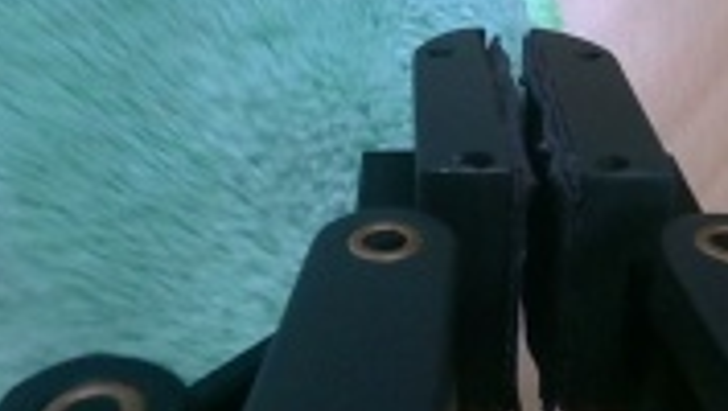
> What is the depth value of point (326, 18)?
about 147 mm
> Determine whether point (51, 51) is positioned at a distance of less than 240 mm from the camera. (Y/N)
Y
> Let me know the depth of point (697, 141).
about 149 mm
